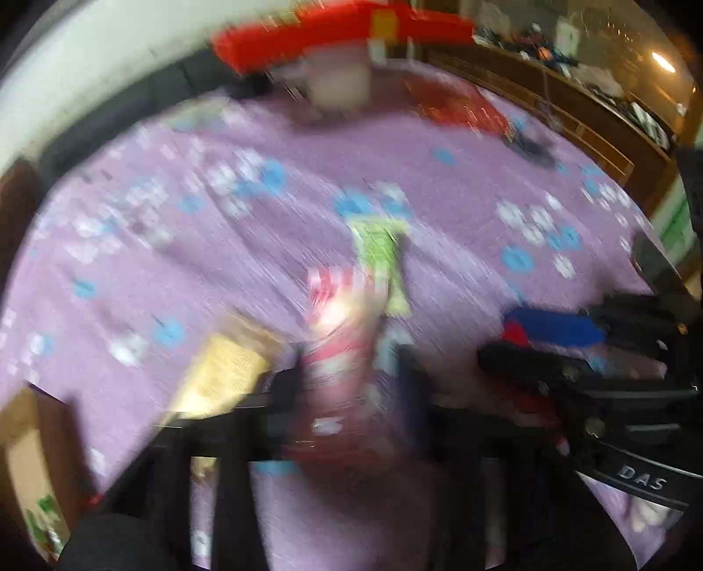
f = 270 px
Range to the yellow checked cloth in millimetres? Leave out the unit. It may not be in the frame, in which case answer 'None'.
None

what depth is the pink packet at
Measure in millimetres. Leave out the unit. It may not be in the frame, in which case answer 'None'.
124

